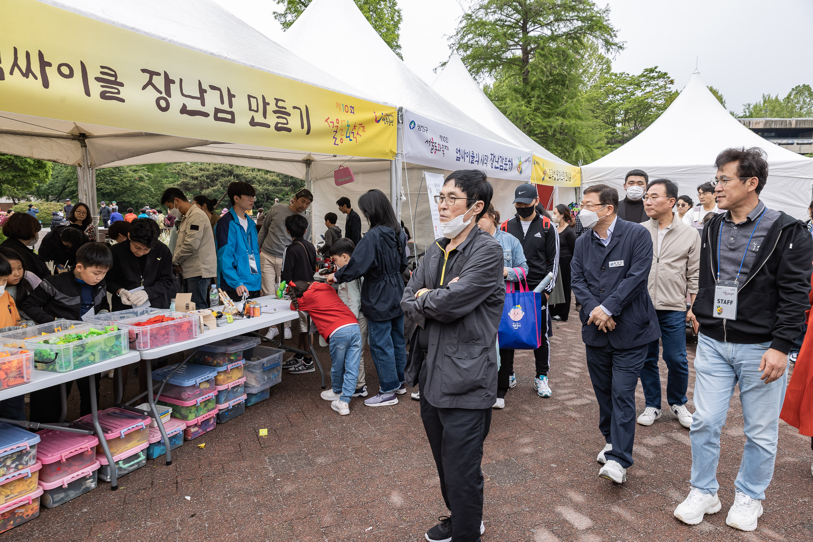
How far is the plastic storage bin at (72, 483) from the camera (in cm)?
261.5
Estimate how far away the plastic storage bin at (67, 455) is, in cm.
263.1
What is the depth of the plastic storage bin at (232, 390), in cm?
369.7
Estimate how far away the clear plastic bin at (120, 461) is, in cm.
288.7
